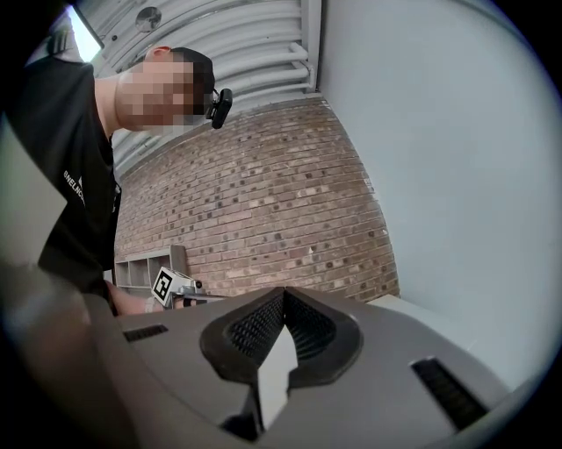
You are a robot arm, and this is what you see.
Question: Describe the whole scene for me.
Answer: A wide fisheye view looks up past the dark jaws of a gripper toward a brick wall and a plain pale surface on the right. On the left, a person in a black shirt and dark cap, with a small device attached near the cap, leans over. Near their hand is a device with a black and white square marker, and a grey shelf unit stands behind it.

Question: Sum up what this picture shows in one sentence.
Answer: A camera on a gripper looks up at a person in black clothing who is leaning over beside a brick wall.

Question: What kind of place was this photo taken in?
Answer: It looks like an indoor room with a brick wall and a white slatted or ribbed structure overhead.

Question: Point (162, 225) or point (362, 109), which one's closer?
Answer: point (362, 109)

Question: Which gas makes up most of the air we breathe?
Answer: Nitrogen

